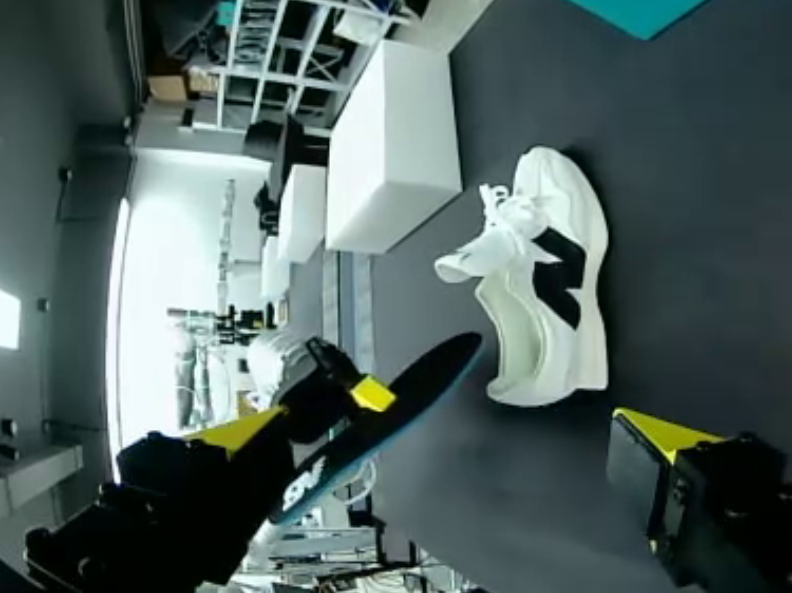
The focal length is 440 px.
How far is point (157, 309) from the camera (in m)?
3.90
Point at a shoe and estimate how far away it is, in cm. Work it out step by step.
Pixel: (535, 258)
Opposite edges: (498, 189), (581, 388)
Size in pixels = √((581 - 498)² + (388 - 189)²) = 216 px
Real size ≈ 23.4 cm
Distance from the camera = focal length · real size / size in pixels = 440 · 23.4 / 216 = 47.7 cm
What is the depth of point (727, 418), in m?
0.31
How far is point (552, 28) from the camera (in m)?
0.55
